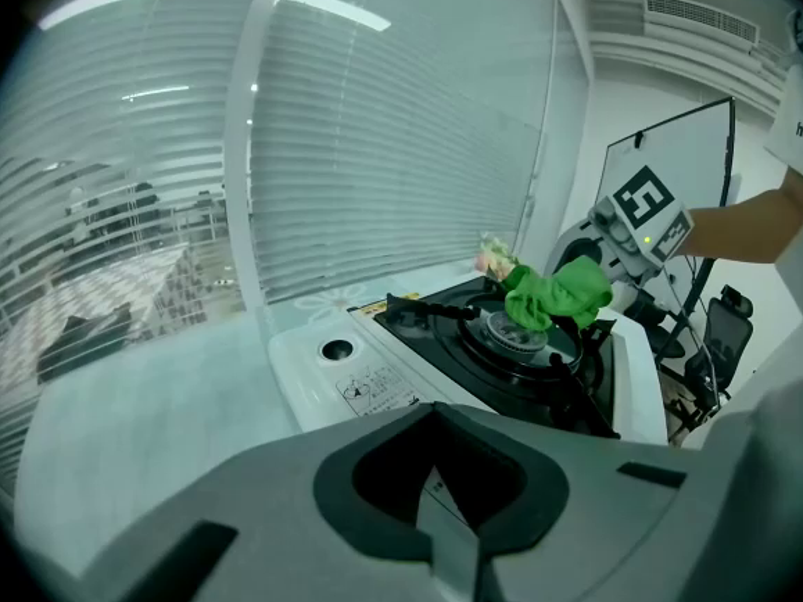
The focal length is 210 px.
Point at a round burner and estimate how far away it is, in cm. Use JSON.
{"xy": [509, 334], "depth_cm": 20.9}
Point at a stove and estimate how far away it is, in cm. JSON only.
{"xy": [451, 346], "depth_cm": 17.3}
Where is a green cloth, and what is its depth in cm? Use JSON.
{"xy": [577, 290], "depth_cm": 19.5}
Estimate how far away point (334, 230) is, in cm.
38.1
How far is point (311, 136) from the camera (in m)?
0.269
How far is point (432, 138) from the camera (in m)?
0.426
